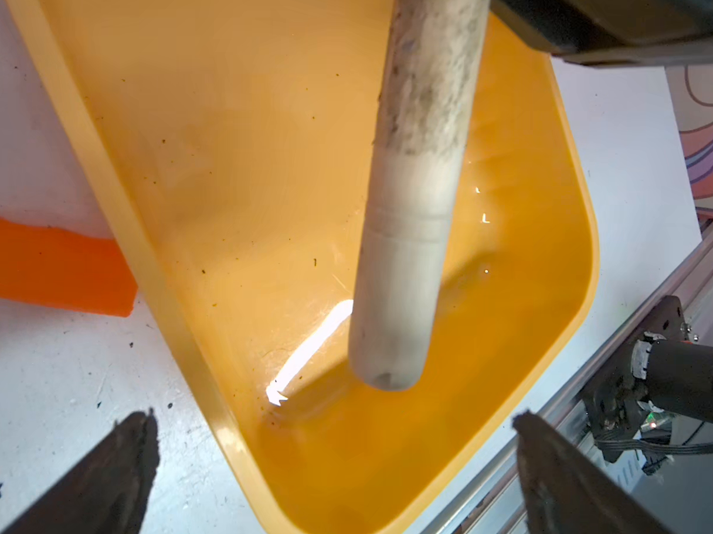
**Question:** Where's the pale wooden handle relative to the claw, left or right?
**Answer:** right

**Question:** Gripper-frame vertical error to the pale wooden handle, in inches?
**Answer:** up by 2.2

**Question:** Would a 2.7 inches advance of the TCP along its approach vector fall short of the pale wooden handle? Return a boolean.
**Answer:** false

